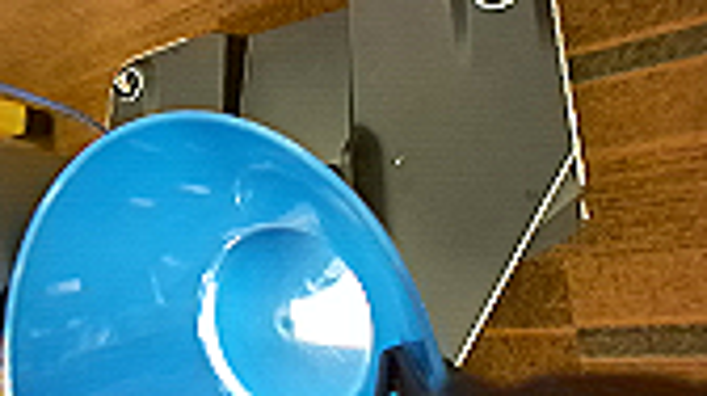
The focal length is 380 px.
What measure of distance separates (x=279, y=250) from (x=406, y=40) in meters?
0.341

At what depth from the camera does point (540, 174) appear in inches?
14.18

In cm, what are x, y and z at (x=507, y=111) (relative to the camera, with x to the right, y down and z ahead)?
(15.8, -8.8, 38.9)

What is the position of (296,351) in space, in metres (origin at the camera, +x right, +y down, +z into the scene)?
(-0.027, 0.075, 0.184)

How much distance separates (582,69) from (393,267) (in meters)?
0.660

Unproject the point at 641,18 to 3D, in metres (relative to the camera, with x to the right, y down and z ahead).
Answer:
(0.458, -0.284, 0.602)

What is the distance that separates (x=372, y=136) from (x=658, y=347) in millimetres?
554

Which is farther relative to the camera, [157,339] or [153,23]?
[153,23]

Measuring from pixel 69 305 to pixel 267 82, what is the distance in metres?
0.456

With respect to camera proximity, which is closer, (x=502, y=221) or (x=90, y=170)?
(x=90, y=170)

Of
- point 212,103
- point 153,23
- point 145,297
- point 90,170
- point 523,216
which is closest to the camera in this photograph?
point 90,170

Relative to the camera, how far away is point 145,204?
17.2cm

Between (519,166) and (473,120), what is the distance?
0.069 m

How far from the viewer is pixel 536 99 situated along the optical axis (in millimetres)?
380

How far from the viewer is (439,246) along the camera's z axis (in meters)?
0.385

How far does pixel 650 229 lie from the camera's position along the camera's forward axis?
0.589m

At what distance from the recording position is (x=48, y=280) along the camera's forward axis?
16.2 centimetres

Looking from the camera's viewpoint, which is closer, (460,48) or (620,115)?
(460,48)

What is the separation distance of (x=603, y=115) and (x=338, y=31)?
445mm

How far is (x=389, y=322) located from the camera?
14.7cm

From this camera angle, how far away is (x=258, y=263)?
19.5 centimetres

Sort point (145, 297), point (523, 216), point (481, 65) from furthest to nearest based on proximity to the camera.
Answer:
point (481, 65) > point (523, 216) > point (145, 297)

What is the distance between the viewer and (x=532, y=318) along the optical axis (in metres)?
0.634
